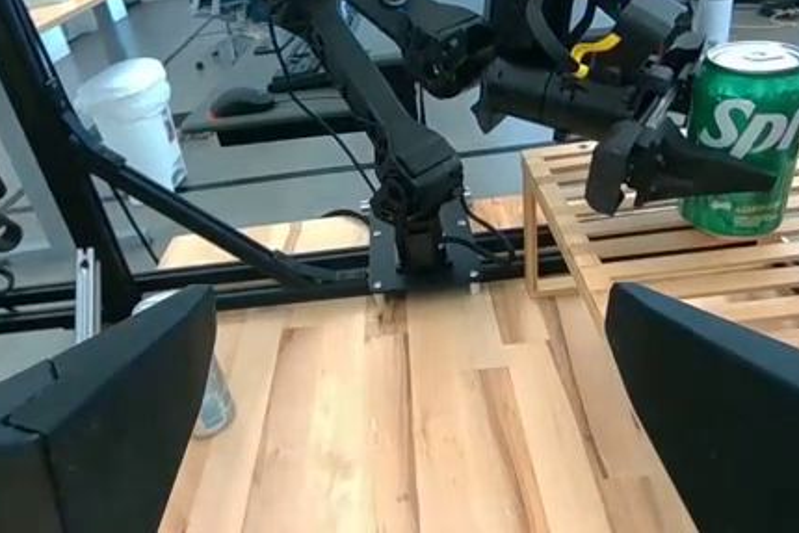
**From the tips of the fingers, how far forward along the approach axis is the green can? [cm]**
I'd say 25.6 centimetres.

**what's the side-to-side gap from the fingers to the green can
[cm]**
Best guess: 22.0 centimetres to the right.

